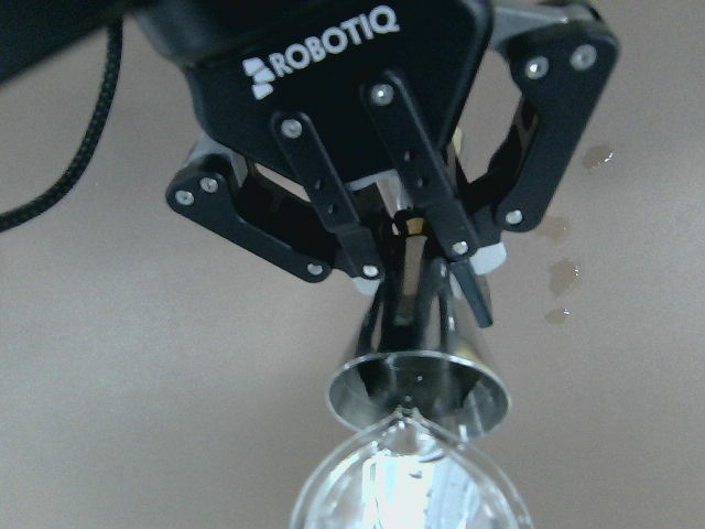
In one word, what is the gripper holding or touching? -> Cup
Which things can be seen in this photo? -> A black robot gripper, a shiny metal cup, a clear see-through container, a dark cable and a few wet spots on a plain surface.
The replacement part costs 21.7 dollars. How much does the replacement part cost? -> 21.7 dollars
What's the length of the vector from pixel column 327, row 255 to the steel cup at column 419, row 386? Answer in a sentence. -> Measured point to point, pixel column 327, row 255 and the steel cup at column 419, row 386 are 2.3 inches apart.
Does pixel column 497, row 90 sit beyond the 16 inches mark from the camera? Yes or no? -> No
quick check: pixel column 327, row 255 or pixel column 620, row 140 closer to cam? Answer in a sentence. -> Between pixel column 327, row 255 and pixel column 620, row 140, the lens is nearest to pixel column 327, row 255.
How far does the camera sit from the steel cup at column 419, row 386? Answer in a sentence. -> The estimated depth of the steel cup at column 419, row 386 from the camera is 5.3 inches.
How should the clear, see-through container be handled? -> Gently, keeping it upright.
